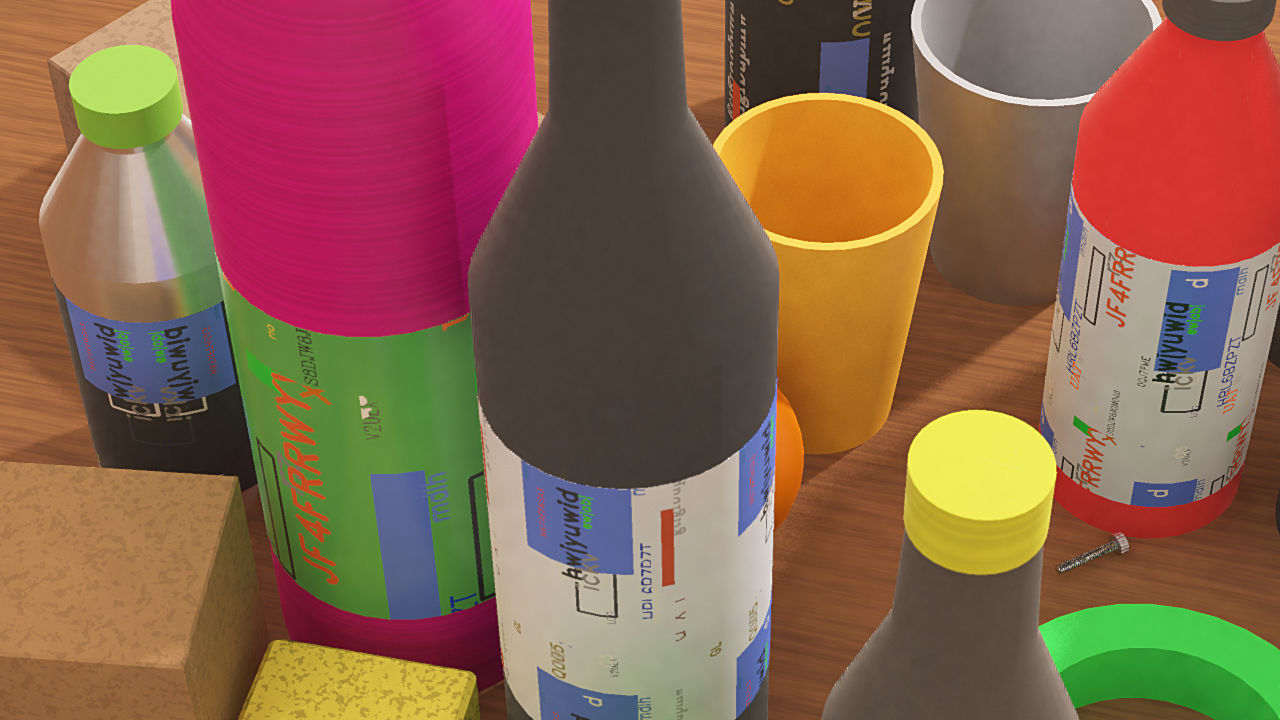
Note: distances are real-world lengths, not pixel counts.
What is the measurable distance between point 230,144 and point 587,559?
0.446ft

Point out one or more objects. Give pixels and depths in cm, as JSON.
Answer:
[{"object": "cup", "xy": [1008, 136], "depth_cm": 82.5}, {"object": "bolt", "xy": [1113, 545], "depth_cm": 80.9}]

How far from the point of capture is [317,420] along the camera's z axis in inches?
27.32

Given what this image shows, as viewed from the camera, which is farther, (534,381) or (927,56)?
(927,56)

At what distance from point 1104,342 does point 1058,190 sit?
0.300ft

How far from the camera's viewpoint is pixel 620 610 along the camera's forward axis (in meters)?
0.669

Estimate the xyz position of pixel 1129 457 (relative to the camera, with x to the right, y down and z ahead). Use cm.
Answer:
(14.9, 3.0, 79.3)

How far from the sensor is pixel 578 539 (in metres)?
0.652

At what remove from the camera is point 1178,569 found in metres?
0.808

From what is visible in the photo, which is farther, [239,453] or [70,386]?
[70,386]

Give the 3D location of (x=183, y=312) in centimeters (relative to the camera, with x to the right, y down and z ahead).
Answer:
(-13.2, -1.4, 75.7)

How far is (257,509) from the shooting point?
827mm

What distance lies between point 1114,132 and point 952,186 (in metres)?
0.135

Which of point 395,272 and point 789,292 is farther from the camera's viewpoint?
point 789,292

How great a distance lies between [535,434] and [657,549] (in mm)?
47

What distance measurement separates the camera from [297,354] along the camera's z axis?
2.223 feet

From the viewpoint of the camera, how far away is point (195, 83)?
24.89 inches

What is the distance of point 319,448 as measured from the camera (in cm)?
70.2
